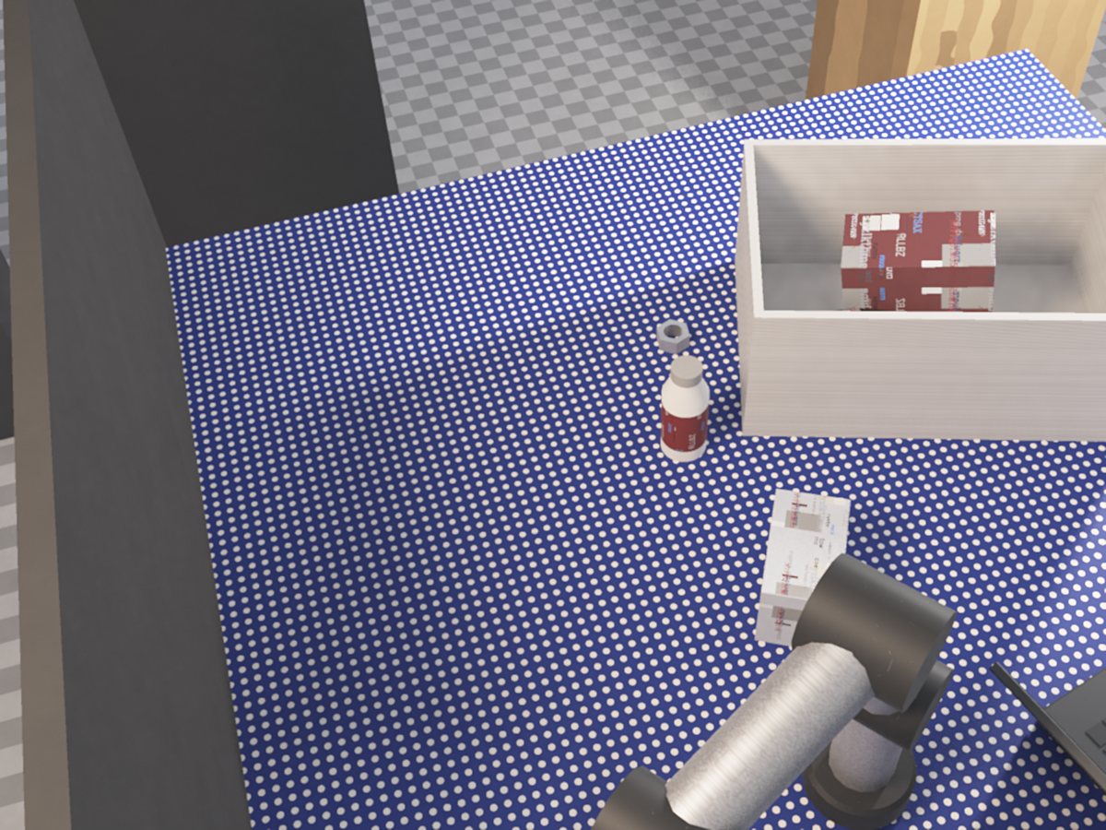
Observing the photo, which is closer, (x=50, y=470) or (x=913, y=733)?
(x=50, y=470)

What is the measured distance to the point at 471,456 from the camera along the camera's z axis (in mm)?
1286

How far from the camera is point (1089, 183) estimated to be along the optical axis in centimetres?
132.8

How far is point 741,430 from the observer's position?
4.233 ft

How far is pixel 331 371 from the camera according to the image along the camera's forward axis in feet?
4.50

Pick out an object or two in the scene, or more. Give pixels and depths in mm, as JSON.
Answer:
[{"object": "nut", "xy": [673, 330], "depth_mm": 1375}]

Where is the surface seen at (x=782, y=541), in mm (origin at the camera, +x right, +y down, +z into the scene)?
(199, 110, 1104)

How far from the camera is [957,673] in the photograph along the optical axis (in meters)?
1.10

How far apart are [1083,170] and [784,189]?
12.02 inches

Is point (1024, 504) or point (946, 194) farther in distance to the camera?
point (946, 194)

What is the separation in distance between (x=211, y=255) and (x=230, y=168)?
2.571ft

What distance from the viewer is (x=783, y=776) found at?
0.72 meters

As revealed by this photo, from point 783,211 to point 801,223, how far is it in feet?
0.09

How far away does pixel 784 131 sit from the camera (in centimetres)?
160.1

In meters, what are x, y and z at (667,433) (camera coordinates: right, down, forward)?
(0.113, 0.019, 1.246)

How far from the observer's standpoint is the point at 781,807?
1.03m

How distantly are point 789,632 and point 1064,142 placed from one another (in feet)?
1.95

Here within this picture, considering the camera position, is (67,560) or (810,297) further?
(810,297)
